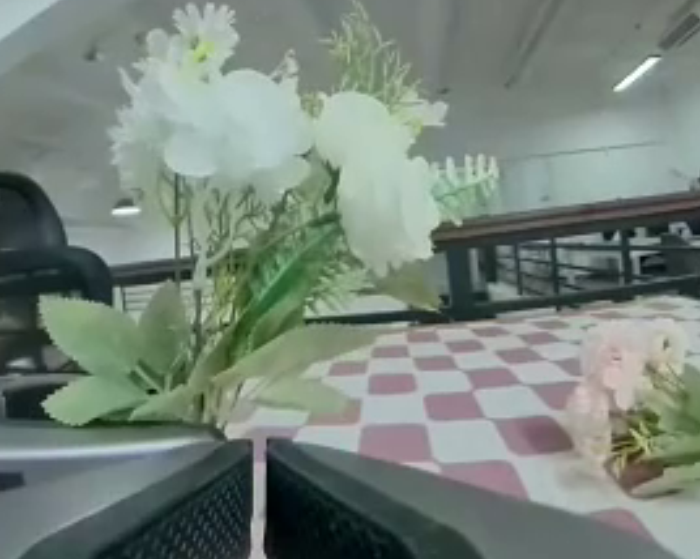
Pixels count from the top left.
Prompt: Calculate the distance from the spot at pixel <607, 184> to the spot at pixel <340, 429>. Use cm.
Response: Approximately 780.2cm

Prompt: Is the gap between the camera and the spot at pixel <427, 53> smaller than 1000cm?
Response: Yes

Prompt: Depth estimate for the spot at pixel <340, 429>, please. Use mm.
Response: Approximately 433mm

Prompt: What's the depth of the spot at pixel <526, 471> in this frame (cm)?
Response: Approximately 32.7cm

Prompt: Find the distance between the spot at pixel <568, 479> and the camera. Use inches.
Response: Approximately 12.0in

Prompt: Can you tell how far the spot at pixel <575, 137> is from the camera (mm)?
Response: Approximately 6511mm

